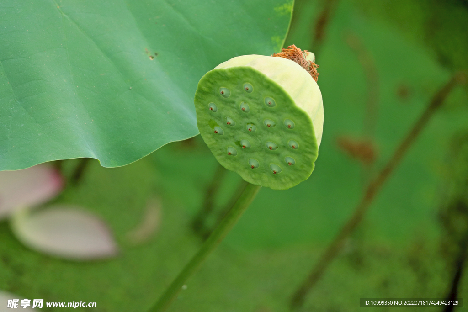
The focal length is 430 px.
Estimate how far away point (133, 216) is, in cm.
45.0
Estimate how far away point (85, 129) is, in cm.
20.9
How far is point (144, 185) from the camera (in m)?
0.49
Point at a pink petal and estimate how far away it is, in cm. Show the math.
Location: (65, 233)
Opposite edges: (12, 223), (115, 242)
Size in pixels = sqrt((115 - 12)**2 + (242 - 223)**2) = 105 px
True size ~ 9.5 cm
Distance from the camera = focal length * true size / size in pixels = 430 * 9.5 / 105 = 38.9 cm
